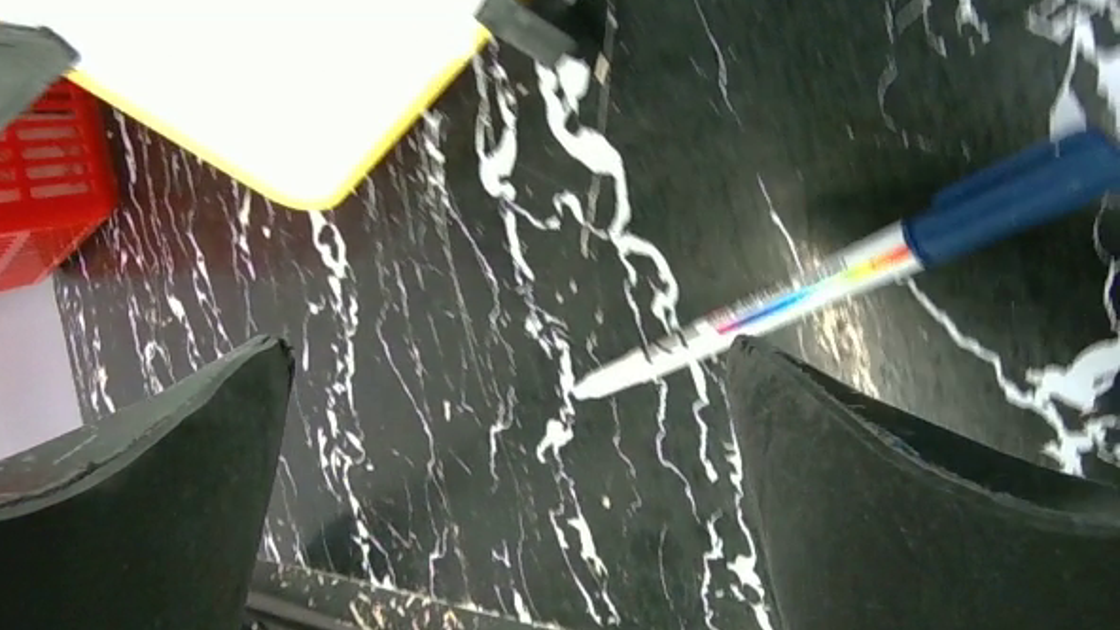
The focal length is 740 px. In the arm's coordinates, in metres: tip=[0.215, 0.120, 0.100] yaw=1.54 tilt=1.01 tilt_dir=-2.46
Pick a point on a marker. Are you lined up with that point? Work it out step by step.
Marker: at (1054, 178)
Where the gripper would land, going straight down: (748, 290)
Offset right in the picture ≈ 0.072 m
Offset up in the picture ≈ 0.035 m
Picture right, in the arm's axes = (cos(yaw), sin(yaw)) = (cos(1.54), sin(1.54)) = (0.031, 1.000)
Picture up, in the arm's axes = (-sin(yaw), cos(yaw)) = (-1.000, 0.031)
Move = offset right × picture right + offset up × picture up = 0.072 × (0.031, 1.000) + 0.035 × (-1.000, 0.031) = (-0.033, 0.073) m
New position = tip + move = (0.215, 0.120) + (-0.033, 0.073) = (0.182, 0.193) m
Length of the move = √((-0.033)² + 0.073²) = 0.080 m
Lined up (within 0.02 m)? 0.080 ≥ 0.02, so no
